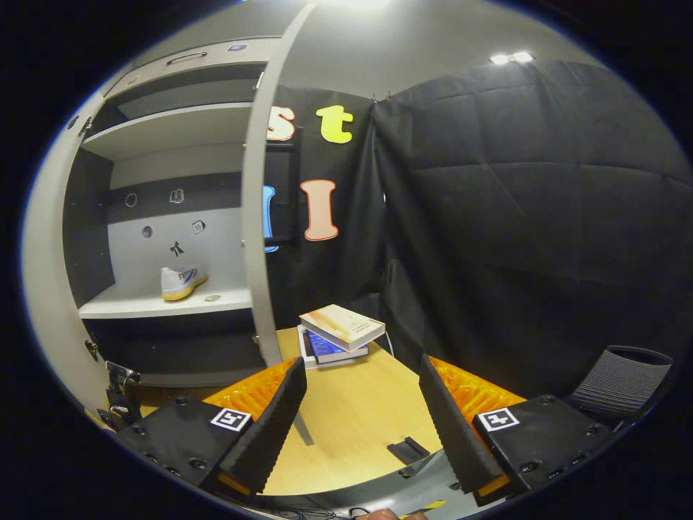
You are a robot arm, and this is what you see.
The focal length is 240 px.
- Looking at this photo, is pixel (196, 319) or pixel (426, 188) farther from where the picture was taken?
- Of pixel (196, 319) and pixel (426, 188), the one with the larger depth is pixel (426, 188).
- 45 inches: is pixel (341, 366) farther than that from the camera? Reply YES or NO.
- NO
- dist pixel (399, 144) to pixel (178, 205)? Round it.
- Straight-line distance, pixel (399, 144) to pixel (178, 205): 37 inches.
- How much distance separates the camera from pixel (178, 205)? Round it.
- The scene depth at pixel (178, 205) is 21 inches.
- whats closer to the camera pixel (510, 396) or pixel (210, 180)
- Comparing pixel (510, 396) with pixel (210, 180), the nearer to the camera is pixel (510, 396).
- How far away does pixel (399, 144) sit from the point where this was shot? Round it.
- The estimated depth of pixel (399, 144) from the camera is 37 inches.
